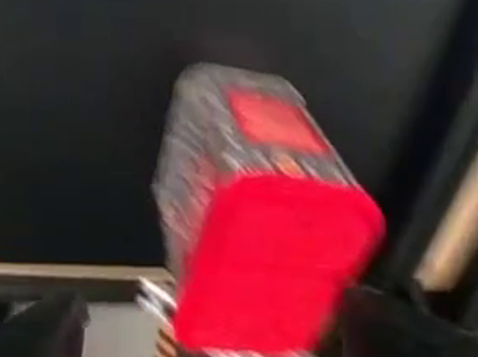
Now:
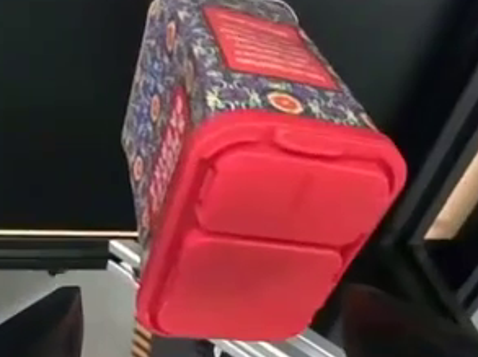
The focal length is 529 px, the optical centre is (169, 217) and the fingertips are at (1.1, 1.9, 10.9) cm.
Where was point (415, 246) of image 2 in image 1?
[410, 288]
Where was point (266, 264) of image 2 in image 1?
[275, 290]
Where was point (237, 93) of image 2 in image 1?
[251, 158]
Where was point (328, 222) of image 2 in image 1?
[323, 257]
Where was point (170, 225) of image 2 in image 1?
[198, 257]
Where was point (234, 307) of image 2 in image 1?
[250, 325]
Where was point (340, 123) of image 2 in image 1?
[329, 180]
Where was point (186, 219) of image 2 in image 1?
[211, 252]
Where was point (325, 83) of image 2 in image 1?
[320, 151]
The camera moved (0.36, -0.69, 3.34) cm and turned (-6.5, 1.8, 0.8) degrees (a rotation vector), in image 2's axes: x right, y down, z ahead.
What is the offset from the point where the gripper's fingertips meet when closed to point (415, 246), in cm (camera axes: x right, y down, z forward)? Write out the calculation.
In image 1: (410, 288)
Lens distortion: small
Corrected for the turn = (410, 288) rotated by (6.5, -1.8, -0.8) degrees = (389, 224)
Disparity in x = 389 - 415 = -26 px
Pixels from centre = 389 - 169 = 220 px
Depth = (focal length * move right - pixels from centre * move ahead) / disparity = (529 * 0.36 - 220 * 3.34) / (-26) = (190.44 - 734.8) / (-26) = -544.36 / (-26) = 20.9 cm
Right of the camera = (x - centre x) * depth / focal length = (415 - 169) * 20.9 / 529 = 9.7 cm
Down from the camera = (y - centre y) * depth / focal length = (246 - 217) * 20.9 / 529 = 1.1 cm
From the fingertips = (right, down, depth) - fingertips = (9.7, 1.1, 20.9) - (1.1, 1.9, 10.9) = (8.6, -0.8, 10.0) cm
Would the fingertips close on that exact spot? no
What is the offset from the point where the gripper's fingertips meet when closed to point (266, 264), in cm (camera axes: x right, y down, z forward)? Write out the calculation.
In image 1: (275, 290)
Lens distortion: small
Corrected for the turn = (275, 290) rotated by (6.5, -1.8, -0.8) degrees = (258, 228)
Disparity in y = 228 - 264 = -36 px
Pixels from centre = 228 - 217 = 11 px
Depth = (focal length * move down - pixels from centre * move ahead) / disparity = (529 * (-0.69) - 11 * 3.34) / (-36) = (-365.01 - 36.74) / (-36) = -401.75 / (-36) = 11.2 cm
Right of the camera = (x - centre x) * depth / focal length = (266 - 169) * 11.2 / 529 = 2.1 cm
Down from the camera = (y - centre y) * depth / focal length = (264 - 217) * 11.2 / 529 = 1.0 cm
From the fingertips = (right, down, depth) - fingertips = (2.1, 1.0, 11.2) - (1.1, 1.9, 10.9) = (1.0, -0.9, 0.3) cm
Would the fingertips close on that exact spot? maybe
